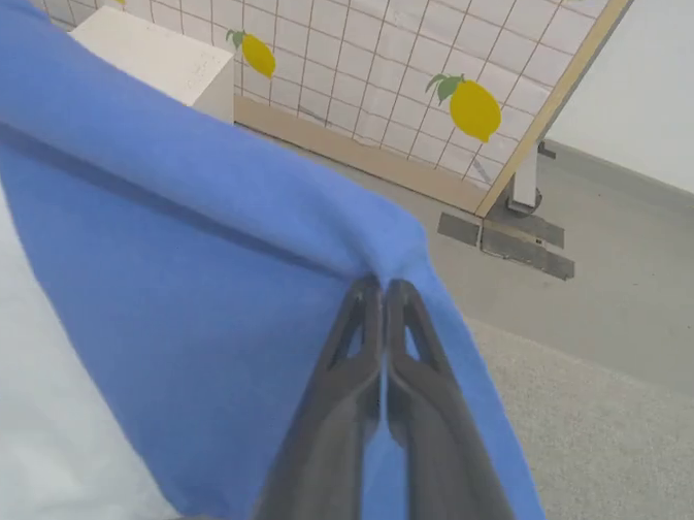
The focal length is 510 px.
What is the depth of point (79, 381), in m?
0.14
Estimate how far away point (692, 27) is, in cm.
73.2
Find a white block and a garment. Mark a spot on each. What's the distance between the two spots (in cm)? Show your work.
White block: pixel (178, 64), depth ≈ 74.4 cm
Garment: pixel (81, 248), depth ≈ 13.0 cm
Offset in the image plane ≈ 33.2 cm
Depth offset = 74.4 - 13.0 = 61.4 cm
Total distance = √(offset in the image plane² + depth offset²) = √(33.2² + 61.4²) = 69.8 cm
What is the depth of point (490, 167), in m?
0.81
